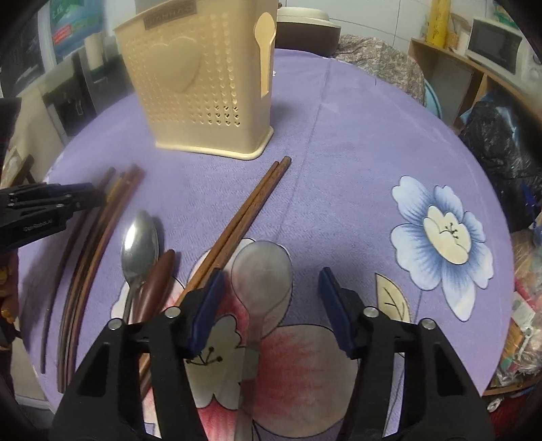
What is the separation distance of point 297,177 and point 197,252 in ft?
0.332

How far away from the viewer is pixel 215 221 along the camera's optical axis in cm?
15.0

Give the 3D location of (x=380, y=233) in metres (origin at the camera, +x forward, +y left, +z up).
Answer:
(0.143, -0.083, -0.011)

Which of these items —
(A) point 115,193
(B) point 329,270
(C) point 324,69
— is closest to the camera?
(B) point 329,270

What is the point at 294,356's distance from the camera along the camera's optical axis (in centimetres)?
9.8

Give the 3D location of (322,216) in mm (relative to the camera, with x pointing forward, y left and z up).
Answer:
(152, -38, 1)

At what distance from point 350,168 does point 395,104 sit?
23.9 centimetres

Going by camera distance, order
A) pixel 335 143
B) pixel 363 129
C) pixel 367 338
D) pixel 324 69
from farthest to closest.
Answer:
1. pixel 324 69
2. pixel 363 129
3. pixel 335 143
4. pixel 367 338

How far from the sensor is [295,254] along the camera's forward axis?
135 mm

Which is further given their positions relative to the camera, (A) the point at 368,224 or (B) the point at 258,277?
(A) the point at 368,224

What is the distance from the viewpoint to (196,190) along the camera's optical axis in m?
0.168

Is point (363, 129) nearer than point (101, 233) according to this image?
No

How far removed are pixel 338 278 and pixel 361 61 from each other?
0.739 meters

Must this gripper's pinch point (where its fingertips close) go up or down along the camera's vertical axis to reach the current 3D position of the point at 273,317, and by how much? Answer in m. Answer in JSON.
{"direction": "down", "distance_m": 0.021}

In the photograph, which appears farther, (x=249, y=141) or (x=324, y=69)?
(x=324, y=69)

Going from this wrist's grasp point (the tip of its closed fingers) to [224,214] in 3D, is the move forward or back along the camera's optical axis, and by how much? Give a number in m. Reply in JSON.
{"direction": "forward", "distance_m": 0.024}

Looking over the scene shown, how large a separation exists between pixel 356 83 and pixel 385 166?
0.261 metres

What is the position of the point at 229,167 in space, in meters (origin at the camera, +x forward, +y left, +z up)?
(0.183, 0.039, 0.047)

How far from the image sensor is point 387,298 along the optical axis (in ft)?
0.377

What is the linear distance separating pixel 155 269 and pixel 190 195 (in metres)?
0.072

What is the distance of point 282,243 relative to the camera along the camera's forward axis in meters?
0.140

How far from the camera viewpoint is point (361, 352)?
0.061m

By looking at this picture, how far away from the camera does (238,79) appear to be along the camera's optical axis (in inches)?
4.93

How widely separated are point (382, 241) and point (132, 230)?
0.604 ft

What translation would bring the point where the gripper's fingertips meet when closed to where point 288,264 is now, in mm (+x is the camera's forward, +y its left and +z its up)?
(2, -10, 7)

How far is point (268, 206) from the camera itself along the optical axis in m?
0.157

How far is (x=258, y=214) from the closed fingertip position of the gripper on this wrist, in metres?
0.048
